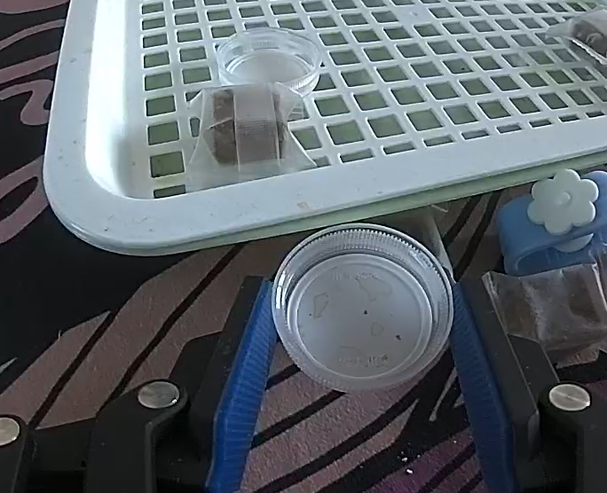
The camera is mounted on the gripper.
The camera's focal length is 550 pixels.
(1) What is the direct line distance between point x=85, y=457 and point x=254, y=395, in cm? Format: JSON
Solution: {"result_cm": 3.5}
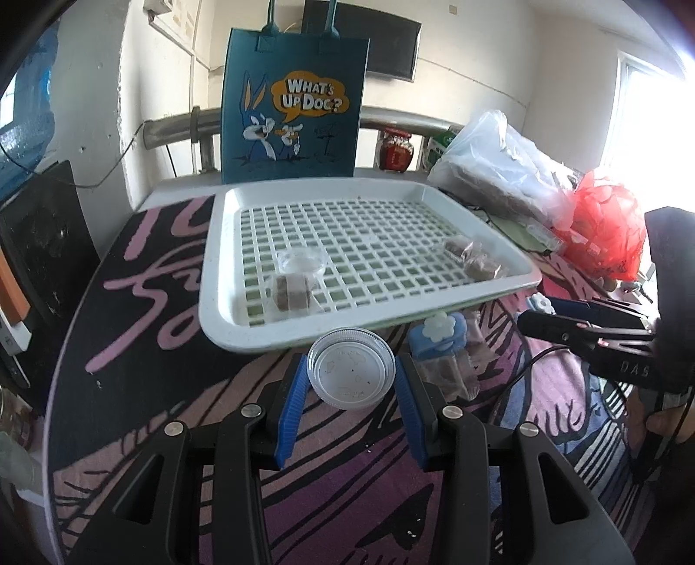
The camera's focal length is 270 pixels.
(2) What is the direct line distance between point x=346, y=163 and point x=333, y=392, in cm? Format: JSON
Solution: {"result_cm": 46.0}
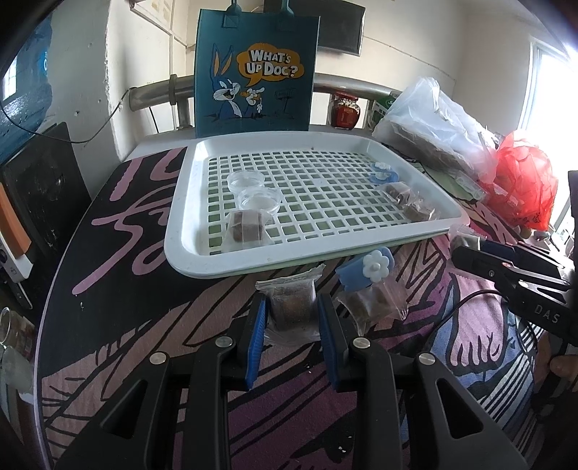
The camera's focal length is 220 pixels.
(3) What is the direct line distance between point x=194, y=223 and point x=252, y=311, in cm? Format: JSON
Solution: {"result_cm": 10.6}
